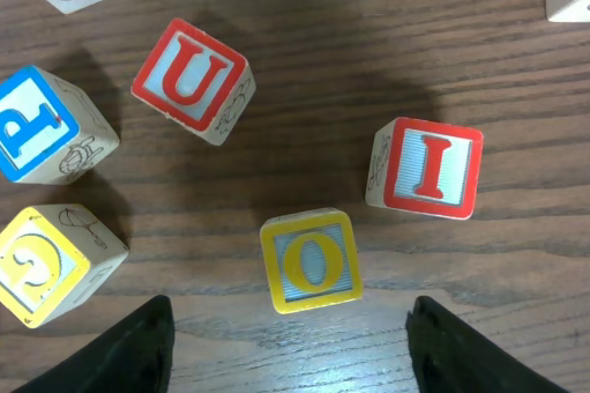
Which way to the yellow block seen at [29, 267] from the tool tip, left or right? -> Left.
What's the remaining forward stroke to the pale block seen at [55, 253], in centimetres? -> Approximately 2.9 centimetres.
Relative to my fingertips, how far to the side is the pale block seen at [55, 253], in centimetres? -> Left 7.5 centimetres.
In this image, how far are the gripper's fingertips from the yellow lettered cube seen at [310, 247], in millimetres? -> Approximately 30 millimetres.
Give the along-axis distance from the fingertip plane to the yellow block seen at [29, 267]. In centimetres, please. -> Approximately 2.7 centimetres.
